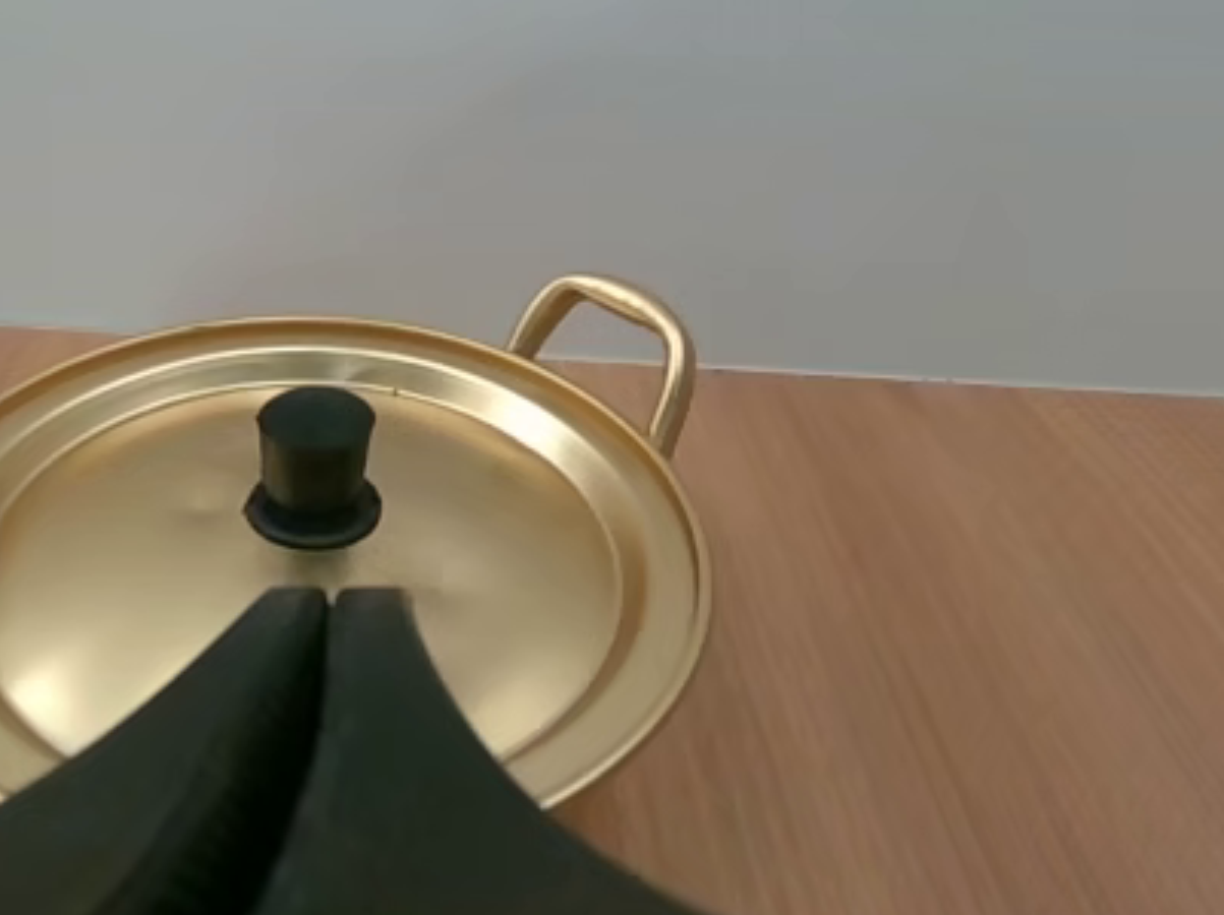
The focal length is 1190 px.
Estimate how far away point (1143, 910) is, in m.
0.260
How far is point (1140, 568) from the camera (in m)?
0.365
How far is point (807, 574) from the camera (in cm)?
35.0
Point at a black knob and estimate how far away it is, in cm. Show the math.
Position in the image: (318, 465)
Edges: (312, 388), (312, 547)
Apparent span = 547 - 388 = 159 px
True span ≈ 3.1 cm
Depth = focal length × true span / apparent span = 1190 × 3.1 / 159 = 23.2 cm
